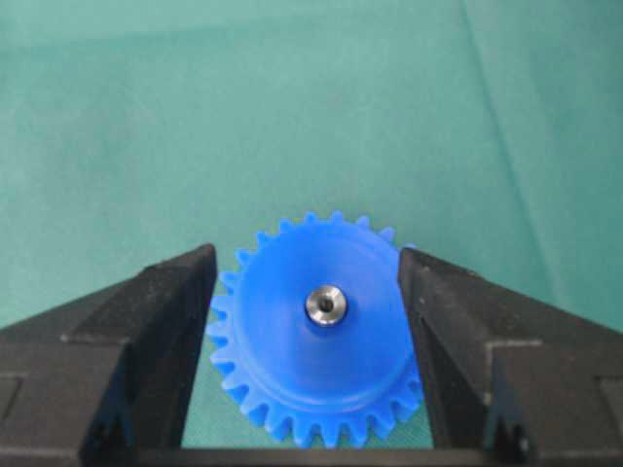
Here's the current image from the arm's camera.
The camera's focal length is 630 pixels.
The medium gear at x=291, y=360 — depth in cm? Approx. 18.8 centimeters
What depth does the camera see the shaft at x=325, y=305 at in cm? Approx. 19.4 centimeters
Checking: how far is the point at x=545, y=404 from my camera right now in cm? Approx. 8.3 centimeters
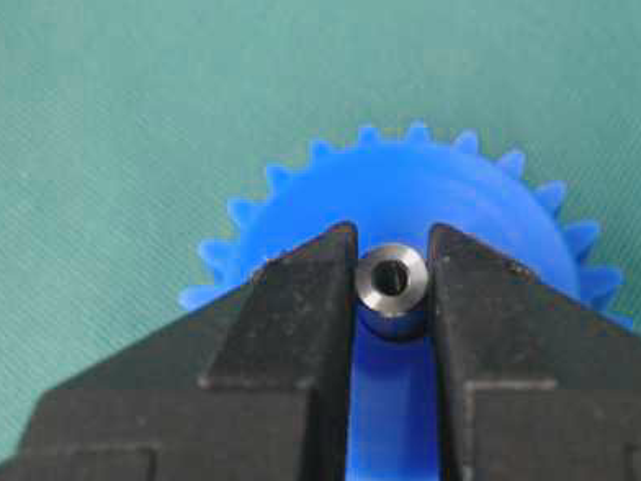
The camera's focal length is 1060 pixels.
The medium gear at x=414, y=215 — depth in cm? Approx. 17.9 centimeters
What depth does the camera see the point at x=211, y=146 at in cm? Approx. 23.4 centimeters
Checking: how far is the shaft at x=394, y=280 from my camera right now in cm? Approx. 14.8 centimeters
